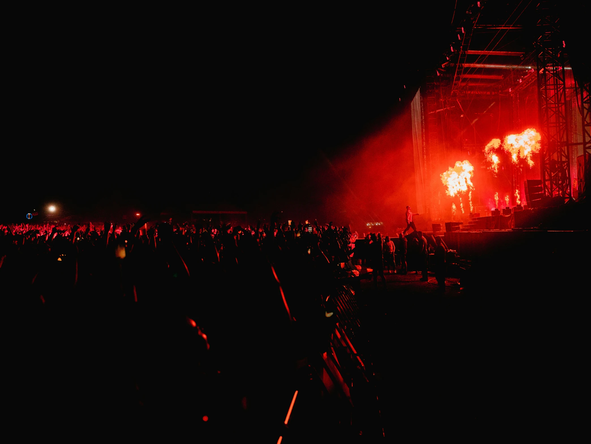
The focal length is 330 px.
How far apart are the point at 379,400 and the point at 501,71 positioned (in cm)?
2915

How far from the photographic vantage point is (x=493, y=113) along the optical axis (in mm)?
28485

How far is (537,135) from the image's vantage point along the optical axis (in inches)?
898

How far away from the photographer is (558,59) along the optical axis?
549 inches

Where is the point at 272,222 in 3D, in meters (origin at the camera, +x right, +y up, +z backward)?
(-0.31, -0.01, -4.31)

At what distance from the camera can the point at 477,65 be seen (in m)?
22.0

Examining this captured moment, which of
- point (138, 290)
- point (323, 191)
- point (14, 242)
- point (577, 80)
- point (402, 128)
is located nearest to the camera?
point (138, 290)

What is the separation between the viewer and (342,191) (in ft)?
134

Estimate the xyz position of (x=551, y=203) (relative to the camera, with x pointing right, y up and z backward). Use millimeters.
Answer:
(9699, 717, -12609)

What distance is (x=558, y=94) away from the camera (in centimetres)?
1517

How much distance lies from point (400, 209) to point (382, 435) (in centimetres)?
3288

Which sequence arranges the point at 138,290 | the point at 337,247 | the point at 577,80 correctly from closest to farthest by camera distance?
the point at 138,290 < the point at 337,247 < the point at 577,80

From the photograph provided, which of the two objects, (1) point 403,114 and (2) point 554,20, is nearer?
(2) point 554,20

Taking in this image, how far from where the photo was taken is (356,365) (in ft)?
10.4

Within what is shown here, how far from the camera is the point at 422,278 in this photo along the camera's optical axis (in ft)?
38.7

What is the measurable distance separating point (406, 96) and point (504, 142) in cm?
877

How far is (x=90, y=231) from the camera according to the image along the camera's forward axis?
376 inches

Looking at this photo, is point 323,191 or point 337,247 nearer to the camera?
point 337,247

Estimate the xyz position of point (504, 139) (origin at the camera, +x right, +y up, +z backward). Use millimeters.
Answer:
(16978, 6701, -26999)

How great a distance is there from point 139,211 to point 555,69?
39145mm

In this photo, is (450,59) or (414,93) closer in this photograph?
(450,59)

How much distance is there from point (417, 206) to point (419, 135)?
6276 millimetres

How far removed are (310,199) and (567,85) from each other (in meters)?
27.3
